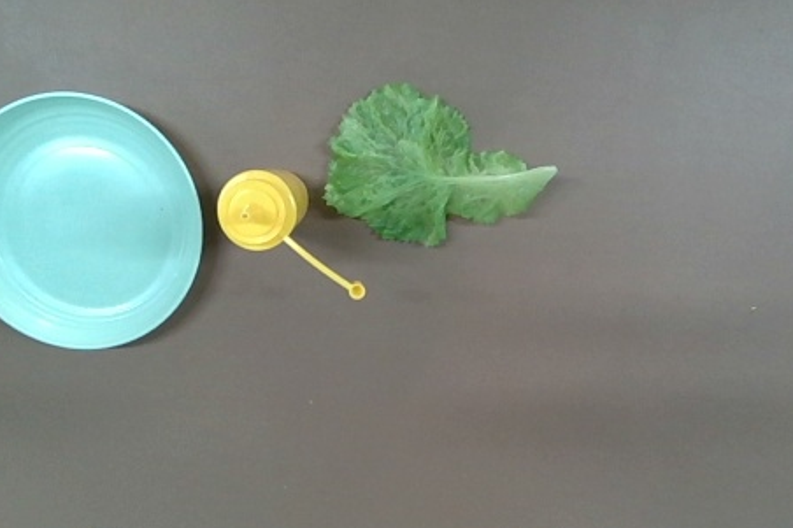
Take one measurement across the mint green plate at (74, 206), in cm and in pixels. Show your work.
Actual span: about 19.8 cm
Edges: (73, 93), (73, 348)
Apparent span = 348 - 93 = 255 px
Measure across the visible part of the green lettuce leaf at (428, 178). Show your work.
Actual span: about 14.4 cm
Edges: (339, 124), (496, 220)
Apparent span = sqrt((496 - 339)^2 + (220 - 124)^2) = 184 px
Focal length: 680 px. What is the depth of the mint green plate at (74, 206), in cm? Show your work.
Depth = focal length * actual span / apparent span = 680 * 19.8 / 255 = 52.8 cm
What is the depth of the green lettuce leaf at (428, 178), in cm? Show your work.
Depth = focal length * actual span / apparent span = 680 * 14.4 / 184 = 53.2 cm
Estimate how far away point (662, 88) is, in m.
0.527
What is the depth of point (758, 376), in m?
0.577
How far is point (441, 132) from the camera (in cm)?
52.5
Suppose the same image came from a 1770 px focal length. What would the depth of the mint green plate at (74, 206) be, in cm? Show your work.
Depth = focal length * actual span / apparent span = 1770 * 19.8 / 255 = 137.4 cm
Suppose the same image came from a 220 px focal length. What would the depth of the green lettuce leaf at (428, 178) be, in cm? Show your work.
Depth = focal length * actual span / apparent span = 220 * 14.4 / 184 = 17.2 cm
